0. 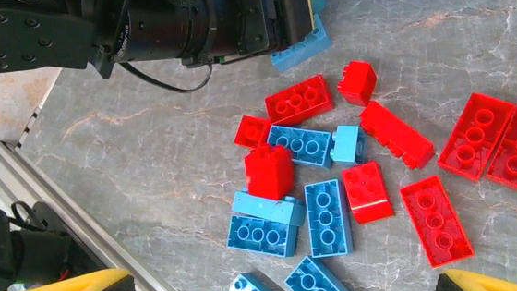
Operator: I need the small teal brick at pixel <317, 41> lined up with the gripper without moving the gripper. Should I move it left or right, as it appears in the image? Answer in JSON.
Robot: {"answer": "left"}
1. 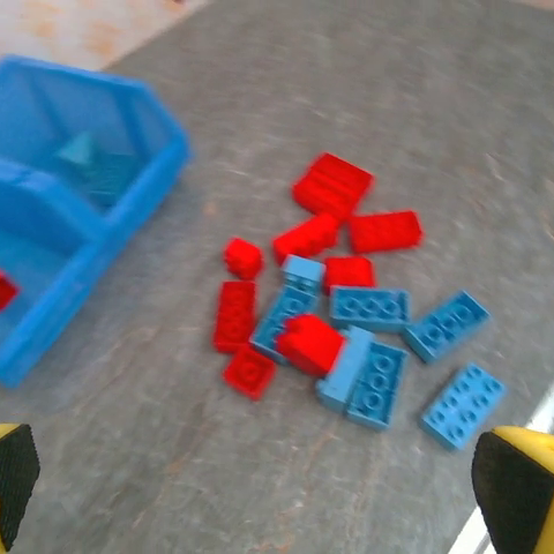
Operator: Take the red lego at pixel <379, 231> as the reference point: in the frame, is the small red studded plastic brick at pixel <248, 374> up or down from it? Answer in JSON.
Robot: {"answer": "down"}
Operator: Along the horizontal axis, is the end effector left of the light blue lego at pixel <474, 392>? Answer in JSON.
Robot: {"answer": true}
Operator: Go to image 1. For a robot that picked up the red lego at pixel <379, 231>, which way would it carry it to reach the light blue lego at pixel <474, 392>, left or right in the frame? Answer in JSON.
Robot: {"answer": "right"}
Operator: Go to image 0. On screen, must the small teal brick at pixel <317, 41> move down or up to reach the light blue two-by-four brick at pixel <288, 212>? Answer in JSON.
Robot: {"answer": "down"}
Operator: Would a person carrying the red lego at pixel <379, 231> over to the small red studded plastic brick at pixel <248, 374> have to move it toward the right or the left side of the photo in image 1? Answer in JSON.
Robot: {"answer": "left"}
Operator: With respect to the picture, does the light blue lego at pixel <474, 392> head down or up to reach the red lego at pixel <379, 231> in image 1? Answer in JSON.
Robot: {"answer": "up"}
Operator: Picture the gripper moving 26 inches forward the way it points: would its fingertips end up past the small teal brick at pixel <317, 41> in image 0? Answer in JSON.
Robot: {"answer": true}
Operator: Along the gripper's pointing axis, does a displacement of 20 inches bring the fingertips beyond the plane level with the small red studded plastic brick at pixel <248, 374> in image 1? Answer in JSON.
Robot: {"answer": true}
